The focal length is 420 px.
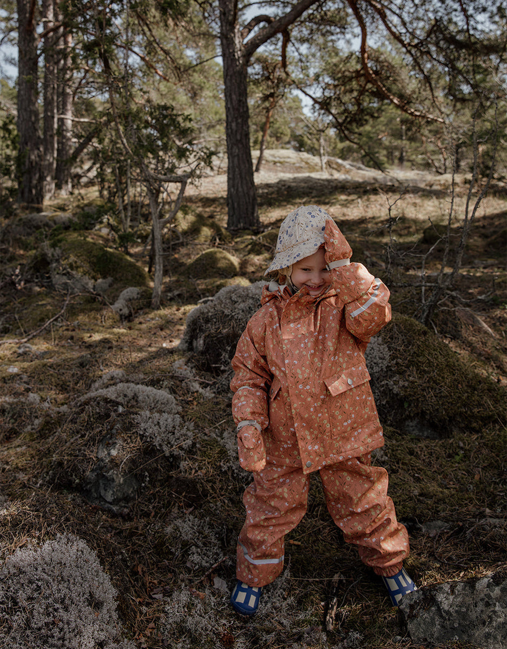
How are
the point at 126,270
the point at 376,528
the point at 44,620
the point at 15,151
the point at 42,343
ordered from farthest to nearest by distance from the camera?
the point at 15,151 > the point at 126,270 > the point at 42,343 > the point at 376,528 > the point at 44,620

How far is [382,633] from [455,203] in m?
9.12

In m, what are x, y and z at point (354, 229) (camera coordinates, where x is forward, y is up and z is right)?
(8.07, 1.85, 1.95)

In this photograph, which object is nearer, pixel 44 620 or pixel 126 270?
pixel 44 620

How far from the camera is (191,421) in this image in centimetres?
316

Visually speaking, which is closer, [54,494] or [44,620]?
[44,620]

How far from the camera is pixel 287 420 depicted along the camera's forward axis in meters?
2.19

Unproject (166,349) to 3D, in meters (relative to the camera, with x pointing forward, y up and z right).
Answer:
(4.31, -0.25, -0.90)

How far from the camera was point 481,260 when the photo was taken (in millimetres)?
6629

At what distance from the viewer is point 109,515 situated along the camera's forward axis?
2.56 m

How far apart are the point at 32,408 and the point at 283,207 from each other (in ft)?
25.4

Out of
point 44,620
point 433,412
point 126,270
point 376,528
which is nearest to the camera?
point 44,620

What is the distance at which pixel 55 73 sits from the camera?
35.0ft

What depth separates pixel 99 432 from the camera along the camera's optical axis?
113 inches

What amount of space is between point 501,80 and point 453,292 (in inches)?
129

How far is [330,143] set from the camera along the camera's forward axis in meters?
20.3

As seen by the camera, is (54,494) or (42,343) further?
(42,343)

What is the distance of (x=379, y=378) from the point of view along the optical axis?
3402mm

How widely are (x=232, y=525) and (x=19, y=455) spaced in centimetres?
153

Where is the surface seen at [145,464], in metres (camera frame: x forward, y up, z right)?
(2.78, -0.93, -0.72)

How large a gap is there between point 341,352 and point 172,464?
1.50 m

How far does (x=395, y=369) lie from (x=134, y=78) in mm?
5338

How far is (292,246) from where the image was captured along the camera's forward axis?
213 centimetres
